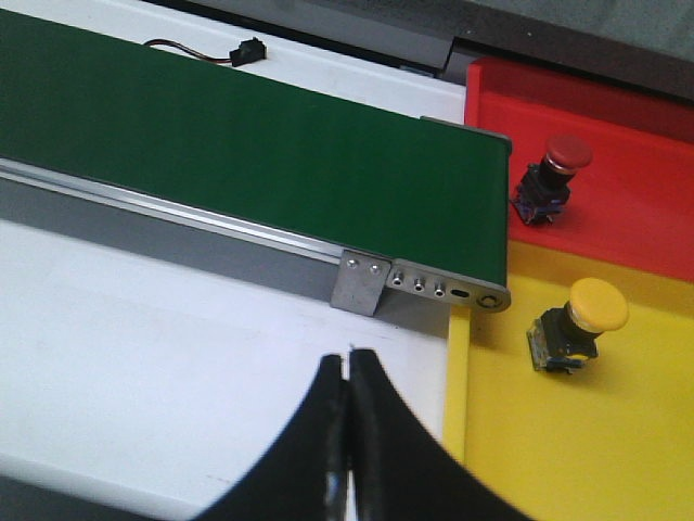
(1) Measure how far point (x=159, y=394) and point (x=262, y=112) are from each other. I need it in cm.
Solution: 21.8 centimetres
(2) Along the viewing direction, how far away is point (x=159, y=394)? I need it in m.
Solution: 0.342 metres
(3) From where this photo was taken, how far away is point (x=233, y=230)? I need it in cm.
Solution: 35.3 centimetres
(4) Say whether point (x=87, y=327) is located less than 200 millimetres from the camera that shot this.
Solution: No
